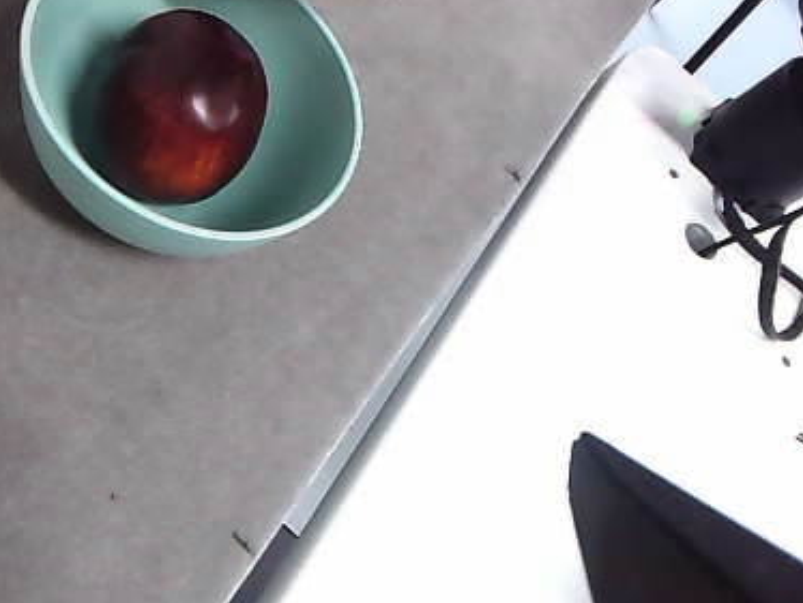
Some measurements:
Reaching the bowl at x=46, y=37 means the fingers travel 0.081 meters left, 0.016 meters up and 0.231 meters forward.
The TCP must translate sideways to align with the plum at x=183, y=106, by 0.032 meters left.
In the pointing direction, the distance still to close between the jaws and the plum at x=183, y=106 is 0.205 meters.
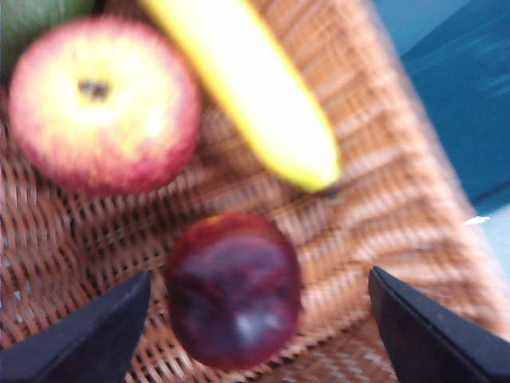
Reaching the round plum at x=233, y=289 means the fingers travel 0.011 meters left, 0.006 meters down and 0.003 meters forward.
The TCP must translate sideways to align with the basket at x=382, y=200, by 0.057 meters right.
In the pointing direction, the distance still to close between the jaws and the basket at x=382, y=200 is 0.055 meters.
